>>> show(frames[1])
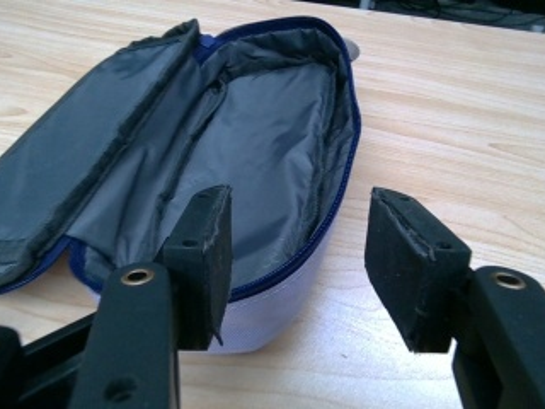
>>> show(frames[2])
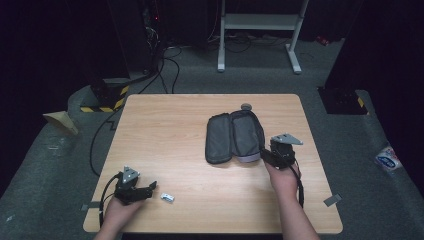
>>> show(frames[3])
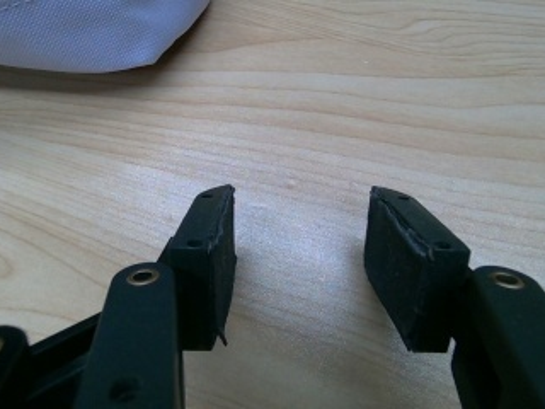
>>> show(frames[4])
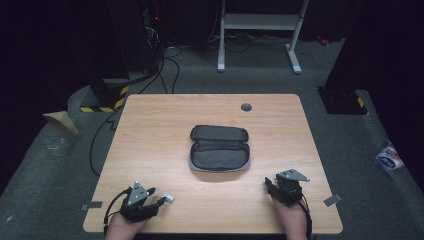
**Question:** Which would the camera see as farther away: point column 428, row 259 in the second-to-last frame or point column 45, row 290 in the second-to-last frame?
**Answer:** Probably point column 45, row 290 in the second-to-last frame.

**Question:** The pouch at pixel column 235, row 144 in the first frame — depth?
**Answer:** Close to 0.243 meters.

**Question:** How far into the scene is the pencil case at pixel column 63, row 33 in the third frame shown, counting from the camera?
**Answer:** Looks like 0.120 meters.

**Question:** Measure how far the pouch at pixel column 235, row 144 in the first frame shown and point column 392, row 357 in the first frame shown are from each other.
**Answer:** Approximately 0.154 meters.

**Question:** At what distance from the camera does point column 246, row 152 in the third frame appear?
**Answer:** The depth is 0.131 meters.

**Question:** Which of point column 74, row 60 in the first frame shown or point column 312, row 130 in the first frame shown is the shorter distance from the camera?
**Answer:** Point column 312, row 130 in the first frame shown is in front.

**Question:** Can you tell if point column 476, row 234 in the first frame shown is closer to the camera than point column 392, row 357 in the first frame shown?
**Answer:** no

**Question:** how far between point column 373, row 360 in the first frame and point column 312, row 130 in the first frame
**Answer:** It's about 0.132 meters.

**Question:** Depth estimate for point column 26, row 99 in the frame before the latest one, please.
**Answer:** Somewhere near 0.149 meters.

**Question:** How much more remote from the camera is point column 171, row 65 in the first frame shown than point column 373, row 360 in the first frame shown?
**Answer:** Roughly 0.077 meters.

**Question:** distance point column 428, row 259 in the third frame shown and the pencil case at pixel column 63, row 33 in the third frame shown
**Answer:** Around 0.129 meters, point to point.

